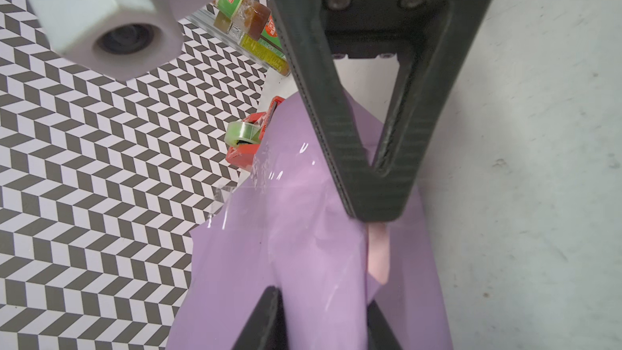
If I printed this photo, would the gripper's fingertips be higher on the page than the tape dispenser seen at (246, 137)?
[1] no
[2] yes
[1]
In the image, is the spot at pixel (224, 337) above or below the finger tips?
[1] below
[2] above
[1]
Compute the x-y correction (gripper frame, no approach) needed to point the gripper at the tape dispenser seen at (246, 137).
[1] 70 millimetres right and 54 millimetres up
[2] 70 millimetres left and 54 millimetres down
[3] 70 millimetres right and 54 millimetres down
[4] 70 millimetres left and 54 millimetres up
[2]
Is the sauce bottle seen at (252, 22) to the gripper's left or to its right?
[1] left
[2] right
[1]
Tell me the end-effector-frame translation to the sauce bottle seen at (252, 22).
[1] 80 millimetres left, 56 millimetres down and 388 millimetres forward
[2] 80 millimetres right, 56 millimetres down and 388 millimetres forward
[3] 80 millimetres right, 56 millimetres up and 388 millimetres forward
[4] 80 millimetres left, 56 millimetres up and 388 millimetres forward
[4]
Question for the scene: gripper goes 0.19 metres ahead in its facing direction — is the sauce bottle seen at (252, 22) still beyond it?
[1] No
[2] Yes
[2]
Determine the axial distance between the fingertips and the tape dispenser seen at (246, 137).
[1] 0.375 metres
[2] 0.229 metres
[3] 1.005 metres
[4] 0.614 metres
[2]
